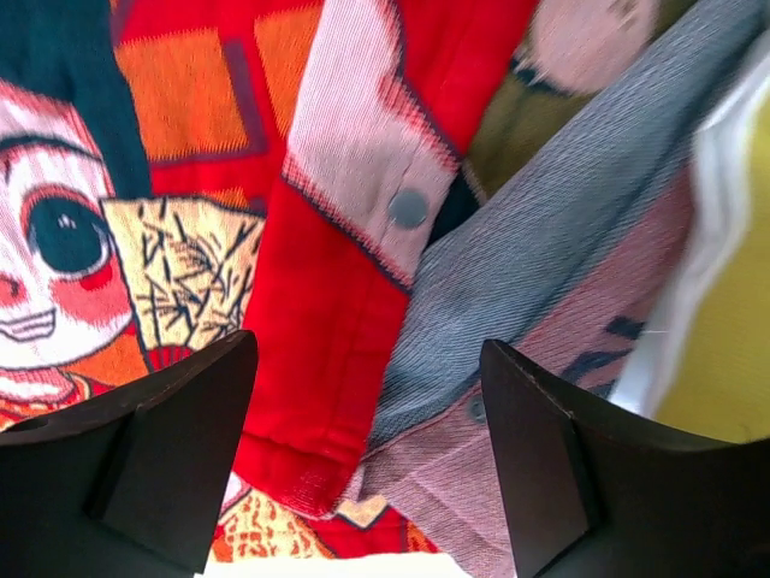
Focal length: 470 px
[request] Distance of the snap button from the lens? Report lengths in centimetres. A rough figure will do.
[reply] 17
